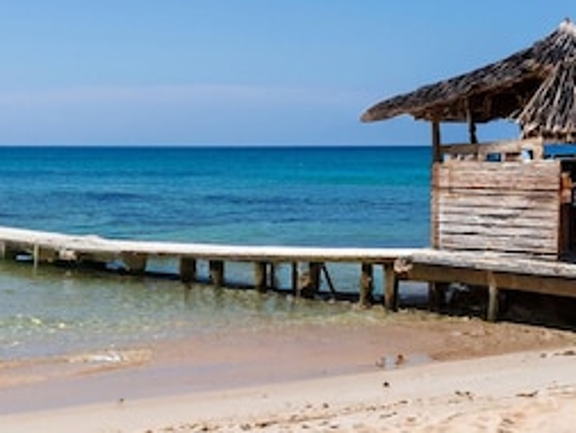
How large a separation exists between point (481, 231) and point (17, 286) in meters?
8.21

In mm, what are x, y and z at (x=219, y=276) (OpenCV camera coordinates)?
(-1207, 1058, 18656)

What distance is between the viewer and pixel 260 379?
11.1 meters

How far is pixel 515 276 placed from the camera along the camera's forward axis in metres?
14.3

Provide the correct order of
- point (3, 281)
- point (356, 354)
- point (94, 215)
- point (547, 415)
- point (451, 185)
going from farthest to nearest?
point (94, 215) > point (3, 281) > point (451, 185) > point (356, 354) > point (547, 415)

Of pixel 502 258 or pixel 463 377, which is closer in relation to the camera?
pixel 463 377

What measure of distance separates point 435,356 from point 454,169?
3.21m

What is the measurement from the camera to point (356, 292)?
17941 mm

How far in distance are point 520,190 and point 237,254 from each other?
509cm

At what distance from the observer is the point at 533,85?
1471cm

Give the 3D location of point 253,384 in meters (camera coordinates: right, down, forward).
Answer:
(-0.35, 1.68, 10.78)

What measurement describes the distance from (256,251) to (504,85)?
5073mm

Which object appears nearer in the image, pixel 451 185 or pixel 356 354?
pixel 356 354

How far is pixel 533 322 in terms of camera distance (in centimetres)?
1491

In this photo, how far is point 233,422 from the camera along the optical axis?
858 centimetres

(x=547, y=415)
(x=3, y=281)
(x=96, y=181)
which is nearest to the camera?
(x=547, y=415)

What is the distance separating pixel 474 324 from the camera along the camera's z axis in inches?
585

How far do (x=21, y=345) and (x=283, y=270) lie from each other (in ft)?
29.8

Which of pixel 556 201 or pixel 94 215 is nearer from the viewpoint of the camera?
pixel 556 201

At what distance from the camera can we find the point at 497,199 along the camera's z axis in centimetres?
1452

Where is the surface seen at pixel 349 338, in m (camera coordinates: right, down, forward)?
(0.76, 1.54, 13.76)

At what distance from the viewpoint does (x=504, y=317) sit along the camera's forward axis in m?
15.2

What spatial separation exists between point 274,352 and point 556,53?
5.44 metres
